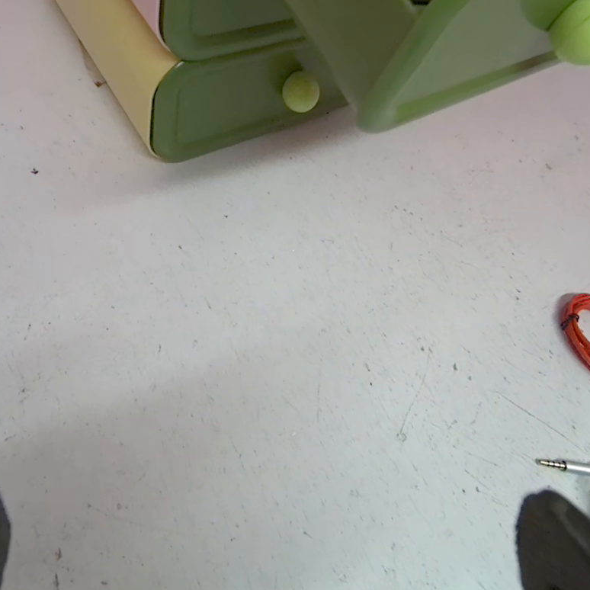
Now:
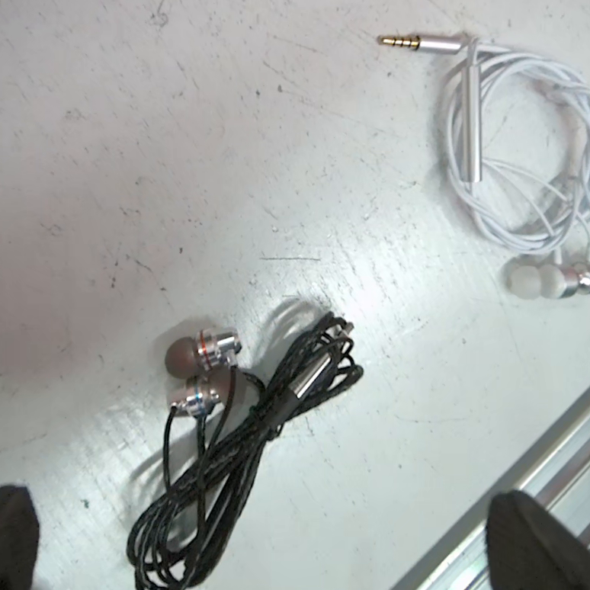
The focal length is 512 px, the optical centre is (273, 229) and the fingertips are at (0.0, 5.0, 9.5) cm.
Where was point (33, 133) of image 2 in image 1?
[332, 503]
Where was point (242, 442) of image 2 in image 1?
out of view
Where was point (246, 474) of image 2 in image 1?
out of view
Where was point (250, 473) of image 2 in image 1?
out of view
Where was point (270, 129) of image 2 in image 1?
[475, 518]
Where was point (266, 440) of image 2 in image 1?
out of view
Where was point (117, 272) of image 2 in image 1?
out of view
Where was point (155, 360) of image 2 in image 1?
out of view
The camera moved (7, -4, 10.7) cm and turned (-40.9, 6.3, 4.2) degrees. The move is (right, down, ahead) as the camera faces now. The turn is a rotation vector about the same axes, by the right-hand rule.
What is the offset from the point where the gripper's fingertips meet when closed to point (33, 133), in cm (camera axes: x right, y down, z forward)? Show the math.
In image 1: (332, 503)
Lens distortion: small
With the camera's turn undone = (332, 503) rotated by (40.9, -6.3, -4.2) degrees = (275, 110)
Disparity in x = 275 - 33 = 242 px
Pixels from centre = 275 - 273 = 2 px
Depth = (focal length * move right - pixels from centre * move ahead) / disparity = (512 * 7 - 2 * 10.7) / 242 = (3584 - 21.4) / 242 = 3562.6 / 242 = 14.7 cm
Right of the camera ~ -6.9 cm
Down from the camera ~ -2.6 cm
Offset = (right, down, depth) - fingertips = (-6.9, -2.6, 14.7) - (0.0, 5.0, 9.5) = (-6.9, -7.6, 5.2) cm
Between the fingers? no
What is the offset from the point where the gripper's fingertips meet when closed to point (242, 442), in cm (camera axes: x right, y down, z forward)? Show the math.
In image 1: out of view, so can't triangulate
Estimated depth ~ 15.9 cm
Right of the camera ~ -0.9 cm
Down from the camera ~ 6.2 cm
Offset = (right, down, depth) - fingertips = (-0.9, 6.2, 15.9) - (0.0, 5.0, 9.5) = (-0.9, 1.2, 6.4) cm
Between the fingers? no
